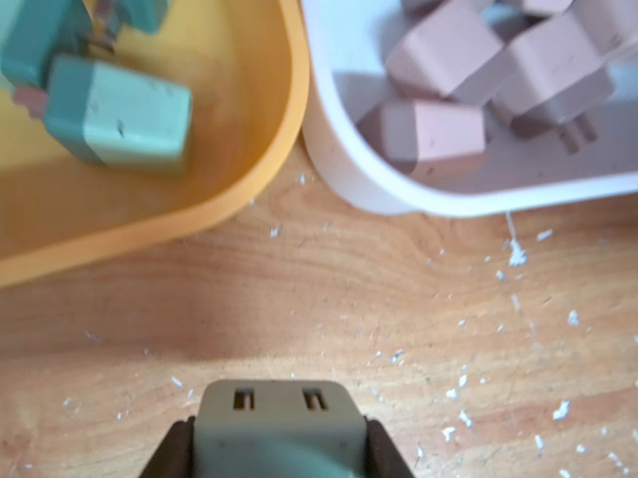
For pixel (478, 462) and pixel (151, 184), whose distance to the camera is larger?
Answer: Pixel (478, 462) is farther.
How far is pixel (99, 8) from me, looking through this camera? I need it in metres.
Answer: Approximately 0.137 metres.
Depth check: is pixel (280, 342) in front of pixel (379, 18) from the camera's point of view? Return a boolean.
Answer: True
Between pixel (151, 184) and pixel (379, 18), how far is it? I need it in metres.
Answer: About 0.140 metres, straight-line.
what depth is pixel (145, 408) at
I need it in metres.
Answer: The camera is 0.145 metres from pixel (145, 408).
